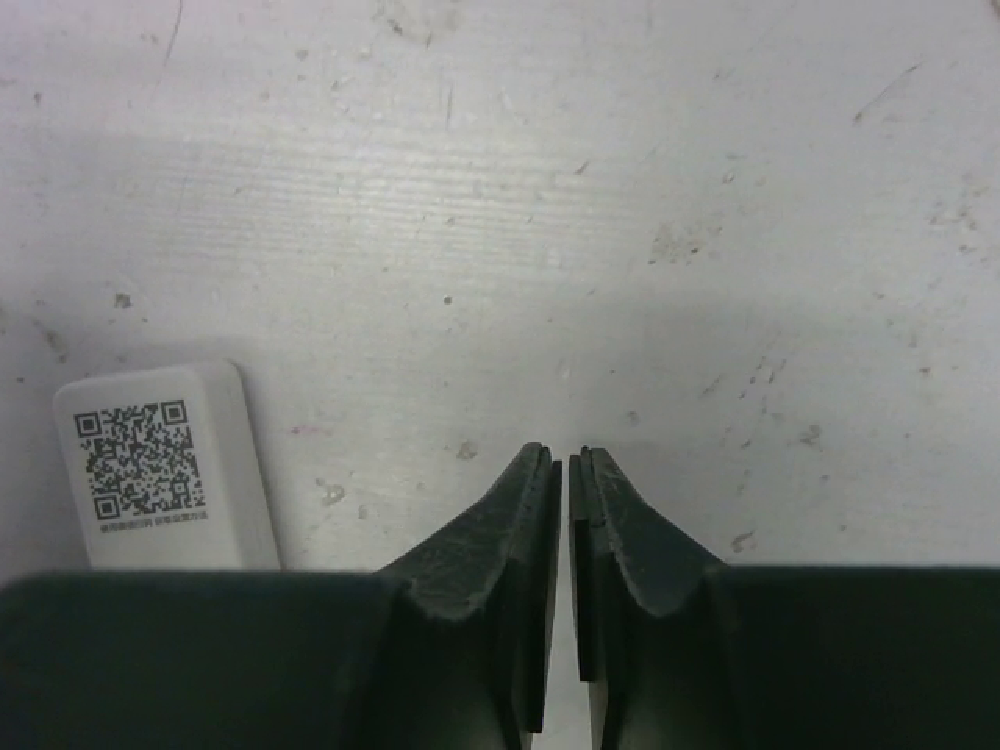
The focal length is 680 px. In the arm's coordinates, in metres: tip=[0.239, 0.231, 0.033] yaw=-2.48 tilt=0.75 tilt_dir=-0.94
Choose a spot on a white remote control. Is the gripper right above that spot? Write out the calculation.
White remote control: pixel (150, 425)
Where the gripper would land: (561, 430)
Gap right in the picture ≈ -0.093 m
Gap up in the picture ≈ 0.006 m
Picture right, in the arm's axes = (cos(yaw), sin(yaw)) = (cos(-2.48), sin(-2.48)) = (-0.789, -0.614)
Picture up, in the arm's axes = (-sin(yaw), cos(yaw)) = (0.614, -0.789)
Move = gap right × picture right + gap up × picture up = -0.093 × (-0.789, -0.614) + 0.006 × (0.614, -0.789) = (0.077, 0.052) m
Goal = tip + move = (0.239, 0.231) + (0.077, 0.052) = (0.316, 0.283) m
Distance to move = √(0.077² + 0.052²) = 0.093 m
Lined up (within 0.02 m)? 0.093 ≥ 0.02, so no
